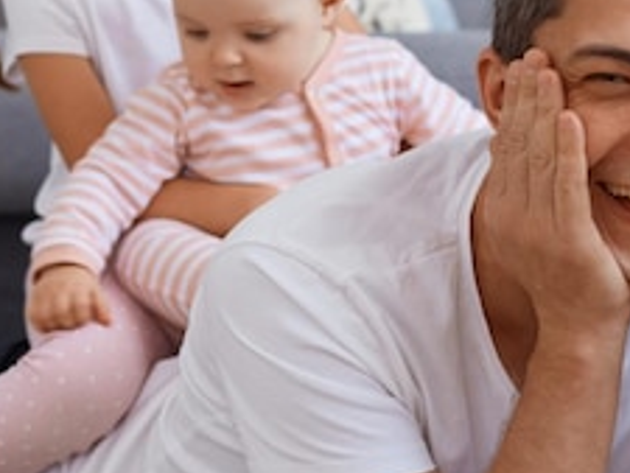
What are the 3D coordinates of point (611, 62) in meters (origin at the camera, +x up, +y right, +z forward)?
(0.10, 0.17, 1.37)

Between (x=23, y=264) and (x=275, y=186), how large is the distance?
0.91 m

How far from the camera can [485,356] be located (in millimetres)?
1514

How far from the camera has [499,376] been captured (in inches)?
59.9

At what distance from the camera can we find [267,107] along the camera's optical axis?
203 centimetres

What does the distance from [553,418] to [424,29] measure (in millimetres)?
1691

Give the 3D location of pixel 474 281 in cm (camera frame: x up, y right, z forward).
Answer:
(-3, 10, 148)

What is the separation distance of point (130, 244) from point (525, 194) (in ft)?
2.25

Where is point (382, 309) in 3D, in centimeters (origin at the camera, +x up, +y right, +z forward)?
(-5, 4, 148)

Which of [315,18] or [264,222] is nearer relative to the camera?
[264,222]

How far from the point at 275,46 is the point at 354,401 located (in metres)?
0.58

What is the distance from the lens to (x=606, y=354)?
4.70ft

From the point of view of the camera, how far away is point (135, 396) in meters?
1.94

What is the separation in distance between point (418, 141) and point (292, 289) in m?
0.64

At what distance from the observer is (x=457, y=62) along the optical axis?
261cm

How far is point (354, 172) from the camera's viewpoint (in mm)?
1562

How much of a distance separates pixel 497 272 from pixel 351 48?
0.62 m

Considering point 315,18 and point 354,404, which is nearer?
point 354,404

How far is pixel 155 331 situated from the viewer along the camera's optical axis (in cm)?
201

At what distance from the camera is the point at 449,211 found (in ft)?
4.94

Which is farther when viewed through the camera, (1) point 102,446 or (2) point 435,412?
(1) point 102,446
